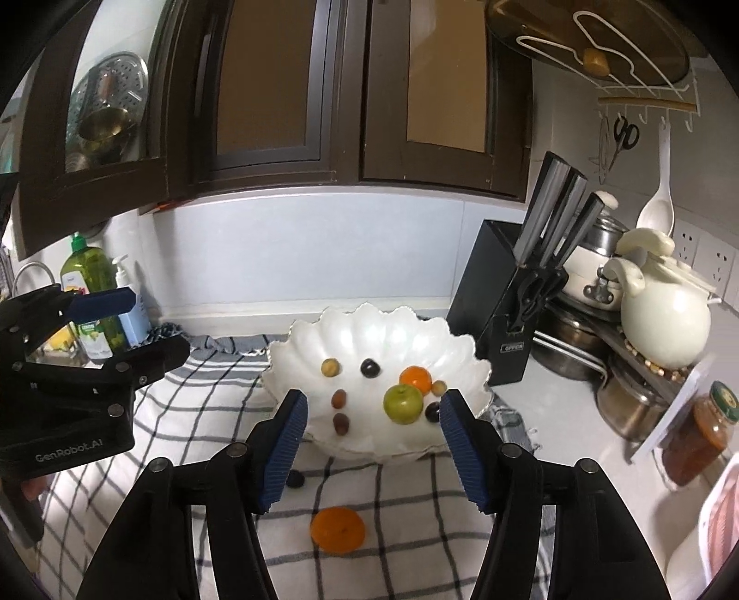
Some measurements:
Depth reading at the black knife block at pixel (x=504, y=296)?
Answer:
Roughly 32.7 centimeters.
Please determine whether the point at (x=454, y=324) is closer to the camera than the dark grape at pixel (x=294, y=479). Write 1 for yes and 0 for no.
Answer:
0
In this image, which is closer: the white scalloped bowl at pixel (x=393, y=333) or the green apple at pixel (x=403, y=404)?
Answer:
Going with the green apple.
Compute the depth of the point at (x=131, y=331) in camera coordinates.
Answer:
38.9 centimeters from the camera.
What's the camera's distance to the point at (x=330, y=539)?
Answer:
The depth is 18.3 centimeters.
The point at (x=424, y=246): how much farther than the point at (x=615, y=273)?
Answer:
About 19.7 centimeters further away.
